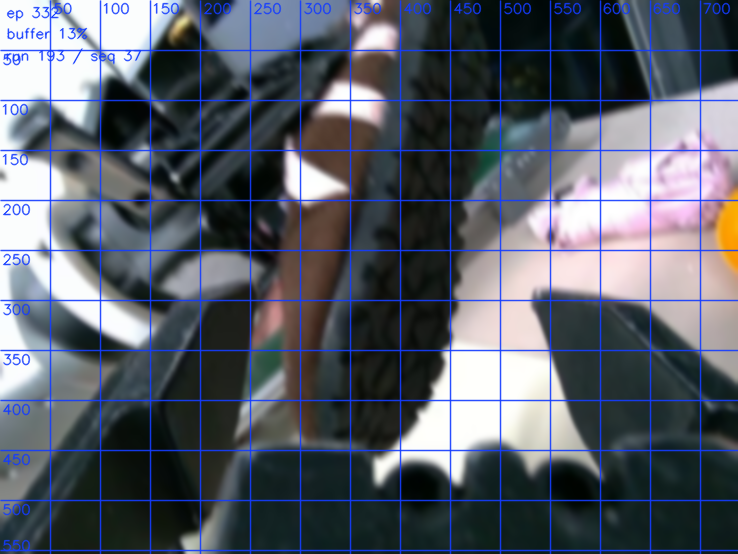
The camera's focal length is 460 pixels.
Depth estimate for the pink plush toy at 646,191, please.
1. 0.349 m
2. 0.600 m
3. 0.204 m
1. 0.349 m
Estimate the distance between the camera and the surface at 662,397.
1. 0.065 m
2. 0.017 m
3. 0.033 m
1. 0.065 m
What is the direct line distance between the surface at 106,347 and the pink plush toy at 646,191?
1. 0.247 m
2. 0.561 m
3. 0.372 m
3. 0.372 m
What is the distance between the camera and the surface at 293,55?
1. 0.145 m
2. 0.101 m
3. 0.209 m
1. 0.145 m
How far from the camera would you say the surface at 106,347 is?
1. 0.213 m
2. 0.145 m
2. 0.145 m
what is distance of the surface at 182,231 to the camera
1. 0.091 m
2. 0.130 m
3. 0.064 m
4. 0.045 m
2. 0.130 m
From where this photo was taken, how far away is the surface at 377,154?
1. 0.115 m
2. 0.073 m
1. 0.115 m
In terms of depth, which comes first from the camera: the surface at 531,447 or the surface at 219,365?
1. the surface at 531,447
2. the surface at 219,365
2. the surface at 219,365
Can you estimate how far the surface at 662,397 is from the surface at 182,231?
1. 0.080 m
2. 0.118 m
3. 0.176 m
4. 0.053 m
2. 0.118 m
